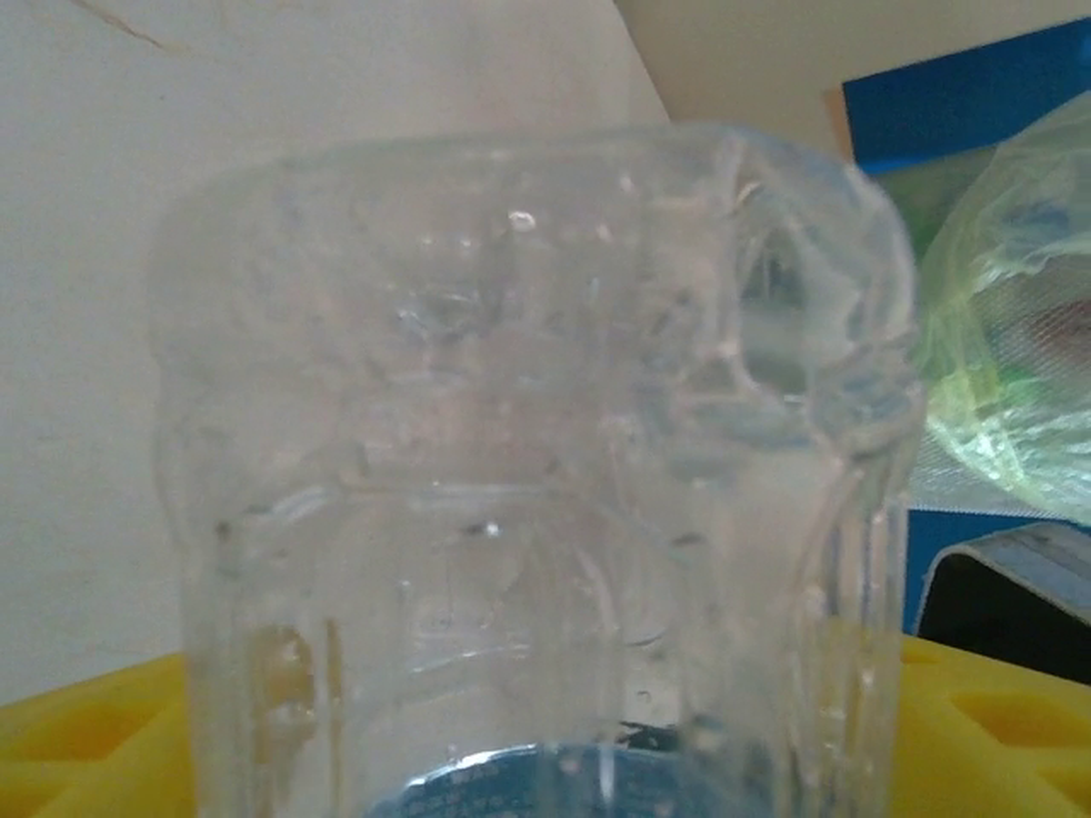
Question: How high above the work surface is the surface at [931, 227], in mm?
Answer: 178

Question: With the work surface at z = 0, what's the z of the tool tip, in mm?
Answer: 122

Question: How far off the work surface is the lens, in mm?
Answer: 168

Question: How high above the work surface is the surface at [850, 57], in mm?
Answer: 134

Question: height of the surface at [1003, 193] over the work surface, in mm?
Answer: 212

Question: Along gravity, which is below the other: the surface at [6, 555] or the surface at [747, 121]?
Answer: surface at [6, 555]

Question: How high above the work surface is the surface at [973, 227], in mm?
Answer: 197

